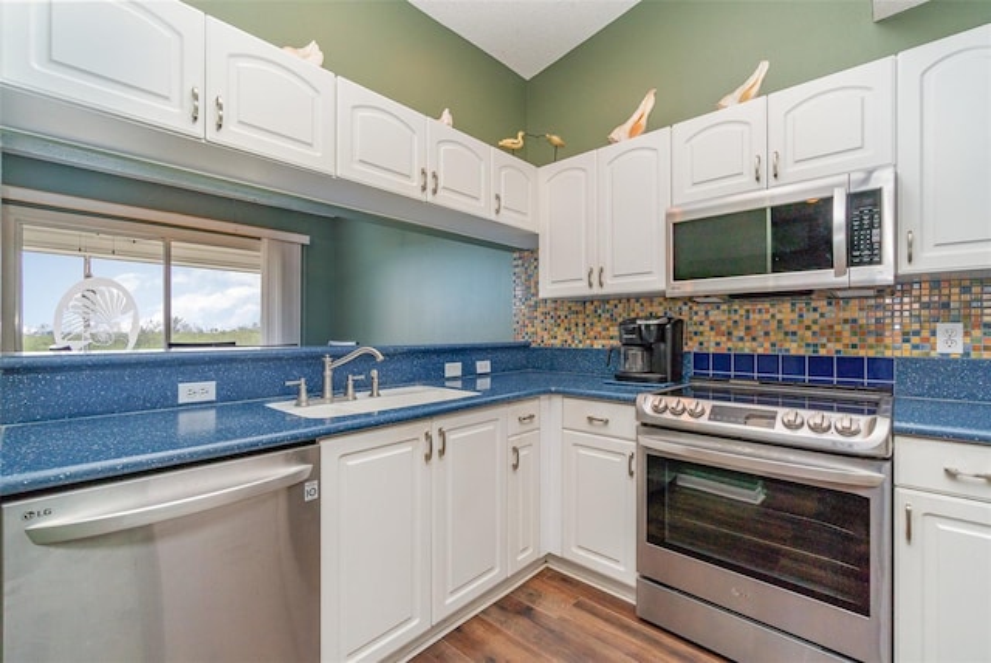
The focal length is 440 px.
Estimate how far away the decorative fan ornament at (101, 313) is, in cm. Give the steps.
Opposite edges: (53, 318), (140, 317)
Real size ≈ 34.5 cm
Size in the image = √((140 − 53)² + (318 − 317)²) = 87 px
Distance = focal length × real size ÷ size in the image = 440 × 34.5 ÷ 87 = 174.5 cm
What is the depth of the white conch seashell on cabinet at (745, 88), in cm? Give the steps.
Opposite edges: (718, 108), (768, 60)
Real size ≈ 30.7 cm
Size in the image = √((768 − 718)² + (108 − 60)²) = 69 px
Distance = focal length × real size ÷ size in the image = 440 × 30.7 ÷ 69 = 195.8 cm
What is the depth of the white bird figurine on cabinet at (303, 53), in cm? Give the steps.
Opposite edges: (282, 47), (323, 65)
Real size ≈ 17.8 cm
Size in the image = √((323 − 282)² + (65 − 47)²) = 45 px
Distance = focal length × real size ÷ size in the image = 440 × 17.8 ÷ 45 = 174.0 cm
